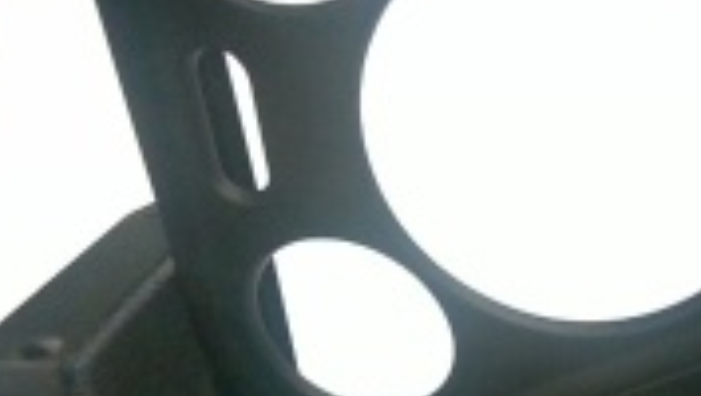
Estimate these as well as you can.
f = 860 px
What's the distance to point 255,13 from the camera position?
The camera is 0.072 m from point 255,13.
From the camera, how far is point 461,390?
The camera is 0.076 m from point 461,390.
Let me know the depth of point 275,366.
Looks like 0.082 m.
